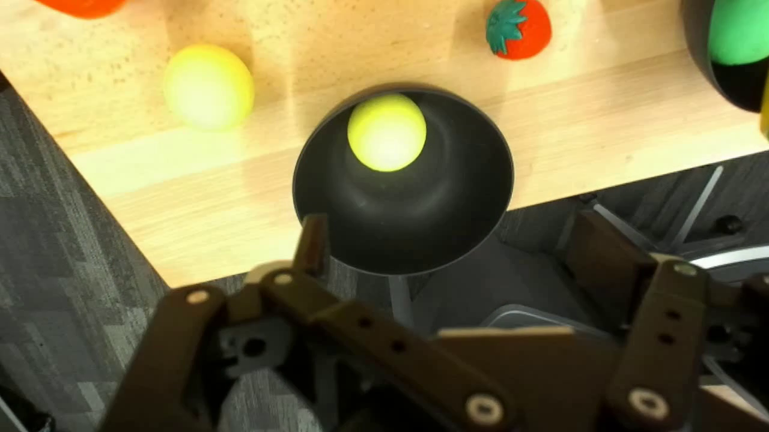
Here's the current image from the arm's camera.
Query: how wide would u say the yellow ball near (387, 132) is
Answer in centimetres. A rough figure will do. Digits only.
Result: 6
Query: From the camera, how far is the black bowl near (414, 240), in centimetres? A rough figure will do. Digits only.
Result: 40
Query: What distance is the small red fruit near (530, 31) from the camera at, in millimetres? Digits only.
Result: 293
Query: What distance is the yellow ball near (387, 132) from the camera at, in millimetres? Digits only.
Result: 314
